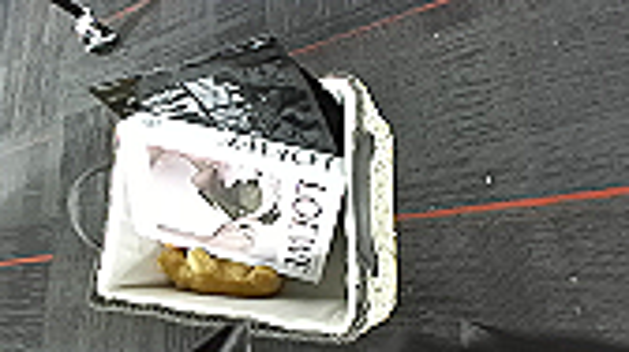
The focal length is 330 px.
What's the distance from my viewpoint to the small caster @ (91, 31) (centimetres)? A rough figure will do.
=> 77
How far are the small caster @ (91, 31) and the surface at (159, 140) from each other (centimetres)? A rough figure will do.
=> 61
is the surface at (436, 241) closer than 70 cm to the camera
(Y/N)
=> Y
